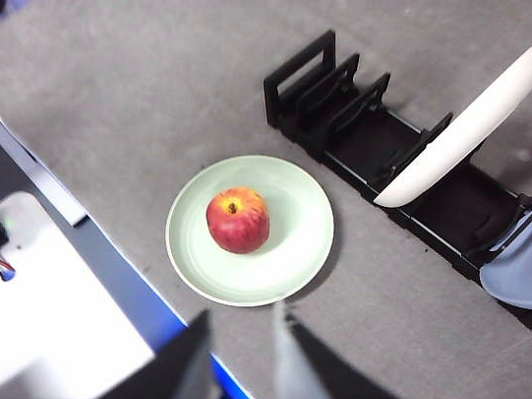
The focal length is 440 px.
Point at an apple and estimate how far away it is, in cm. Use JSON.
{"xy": [237, 216], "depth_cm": 47.8}
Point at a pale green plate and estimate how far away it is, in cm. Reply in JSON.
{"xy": [257, 278], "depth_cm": 51.5}
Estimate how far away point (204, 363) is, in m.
0.111
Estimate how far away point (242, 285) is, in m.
0.513
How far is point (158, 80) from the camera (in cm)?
67.6
